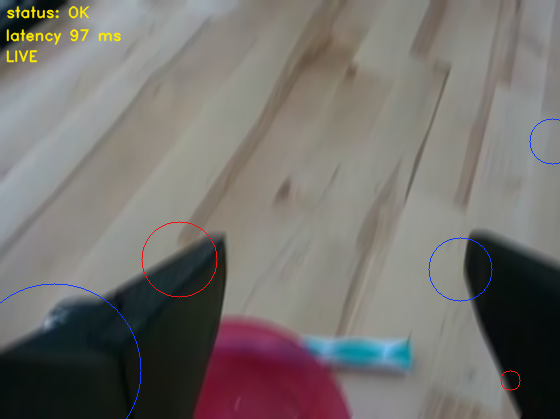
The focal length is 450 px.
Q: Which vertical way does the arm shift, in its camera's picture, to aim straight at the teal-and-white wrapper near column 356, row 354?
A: down
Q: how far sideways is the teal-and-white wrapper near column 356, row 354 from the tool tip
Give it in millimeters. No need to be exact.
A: right 17
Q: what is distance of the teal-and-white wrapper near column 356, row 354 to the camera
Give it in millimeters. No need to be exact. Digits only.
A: 253
